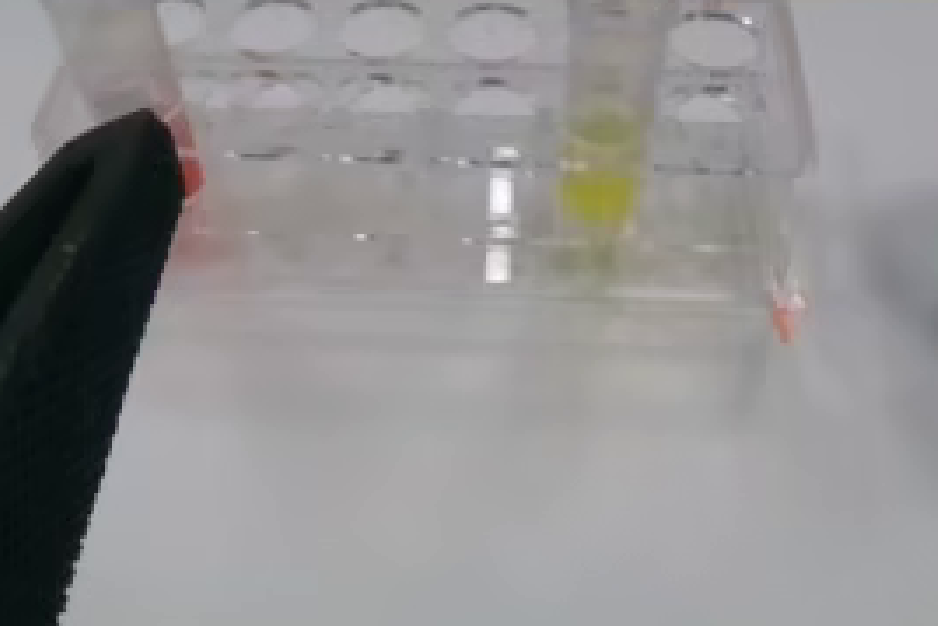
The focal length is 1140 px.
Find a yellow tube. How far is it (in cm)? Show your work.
Pixel: (614, 103)
Endpoints: (570, 97), (657, 104)
Size in pixels = √((657 - 570)² + (104 - 97)²) = 87 px
Actual size ≈ 2.6 cm
Distance = focal length · actual size / size in pixels = 1140 · 2.6 / 87 = 34.1 cm
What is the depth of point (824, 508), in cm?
34.3
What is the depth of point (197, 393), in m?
0.365
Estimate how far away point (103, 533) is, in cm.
33.4
